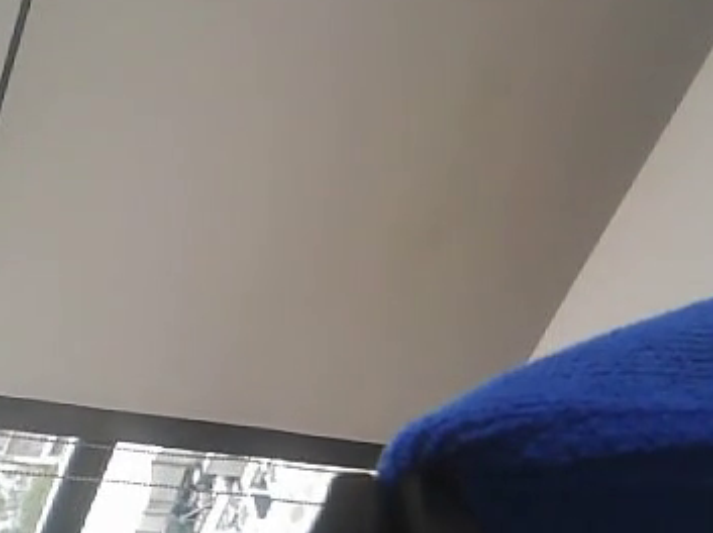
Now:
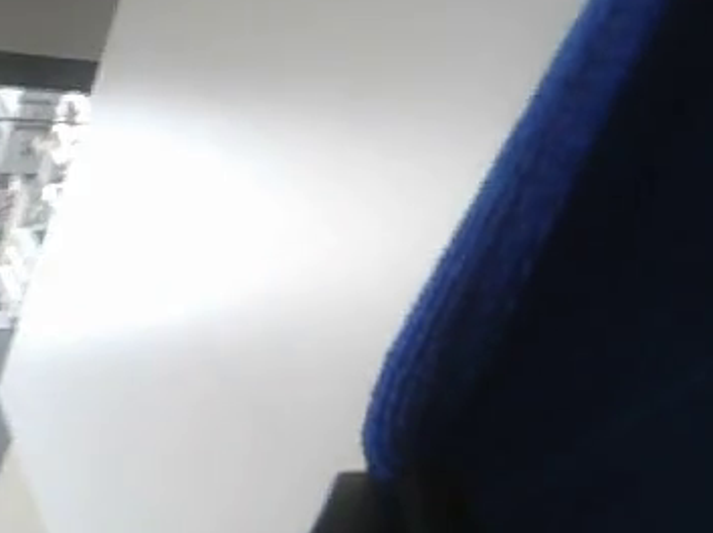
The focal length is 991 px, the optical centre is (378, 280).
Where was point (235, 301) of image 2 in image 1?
out of view
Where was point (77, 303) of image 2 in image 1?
out of view
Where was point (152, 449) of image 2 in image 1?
out of view
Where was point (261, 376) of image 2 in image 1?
out of view
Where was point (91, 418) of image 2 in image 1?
out of view
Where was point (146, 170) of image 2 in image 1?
out of view
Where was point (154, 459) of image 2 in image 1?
out of view
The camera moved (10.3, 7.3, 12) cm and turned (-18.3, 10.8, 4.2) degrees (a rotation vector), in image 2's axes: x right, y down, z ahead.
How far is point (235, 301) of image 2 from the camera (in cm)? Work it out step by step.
Same point in image 1: out of view, so can't triangulate
Depth by eye ≈ 59.6 cm
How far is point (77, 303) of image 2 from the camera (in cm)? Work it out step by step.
Same point in image 1: out of view, so can't triangulate
Depth by eye ≈ 78.3 cm
